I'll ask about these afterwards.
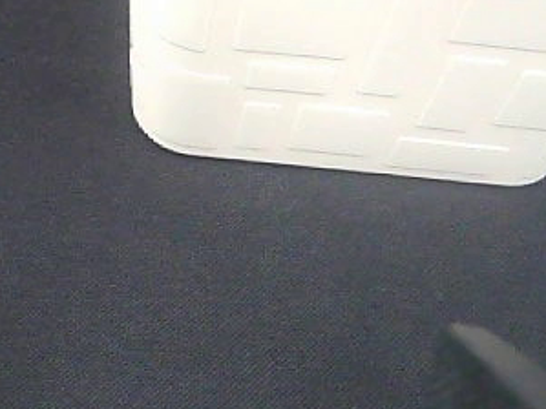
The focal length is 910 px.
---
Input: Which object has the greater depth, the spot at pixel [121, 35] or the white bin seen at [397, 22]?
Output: The spot at pixel [121, 35].
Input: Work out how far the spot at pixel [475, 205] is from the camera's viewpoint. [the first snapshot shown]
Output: About 46.1 cm.
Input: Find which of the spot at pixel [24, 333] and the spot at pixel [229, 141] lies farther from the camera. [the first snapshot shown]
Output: The spot at pixel [229, 141].
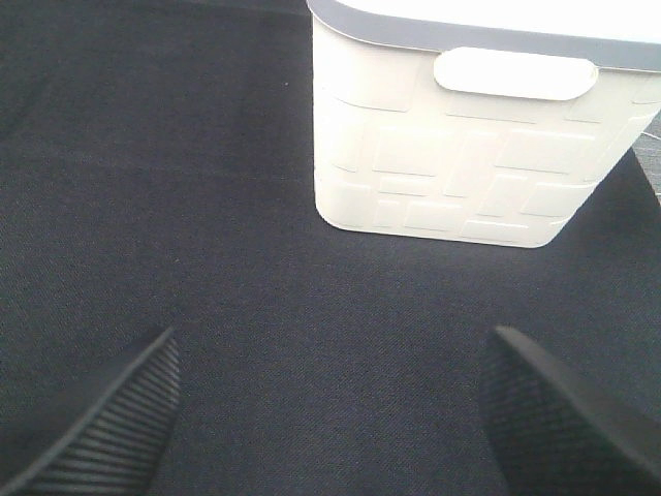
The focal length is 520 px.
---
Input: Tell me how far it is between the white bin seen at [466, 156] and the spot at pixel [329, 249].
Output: About 14.0 cm.
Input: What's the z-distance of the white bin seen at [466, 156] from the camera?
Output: About 35.5 cm.
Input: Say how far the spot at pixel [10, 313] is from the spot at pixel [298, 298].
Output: About 20.5 cm.
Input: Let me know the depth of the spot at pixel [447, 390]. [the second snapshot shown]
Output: About 36.1 cm.
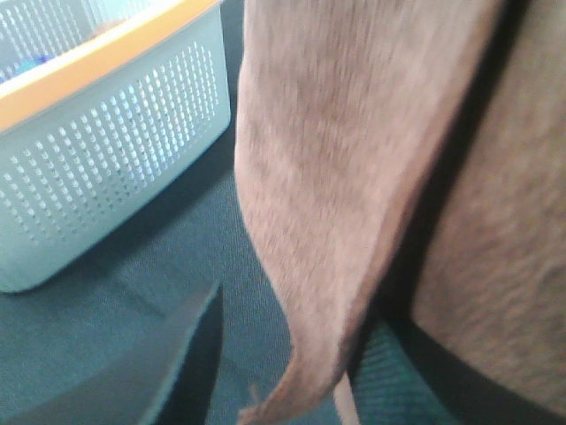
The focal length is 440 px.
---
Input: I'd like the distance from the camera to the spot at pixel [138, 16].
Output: About 34.0 cm.
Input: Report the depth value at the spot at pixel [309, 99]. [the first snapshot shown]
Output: About 40.3 cm.
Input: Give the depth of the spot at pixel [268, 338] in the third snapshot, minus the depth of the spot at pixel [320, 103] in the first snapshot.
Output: -5.4 cm.
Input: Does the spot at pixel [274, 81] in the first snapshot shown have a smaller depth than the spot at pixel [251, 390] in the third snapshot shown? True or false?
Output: False.
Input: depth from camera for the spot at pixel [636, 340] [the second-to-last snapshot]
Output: About 40.2 cm.
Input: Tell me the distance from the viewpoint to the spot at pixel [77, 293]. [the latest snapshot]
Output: About 38.3 cm.
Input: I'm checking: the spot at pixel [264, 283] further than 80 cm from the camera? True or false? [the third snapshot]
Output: False.
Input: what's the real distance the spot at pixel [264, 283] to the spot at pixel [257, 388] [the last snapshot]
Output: About 8.9 cm.
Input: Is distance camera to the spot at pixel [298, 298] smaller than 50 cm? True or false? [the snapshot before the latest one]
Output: True.
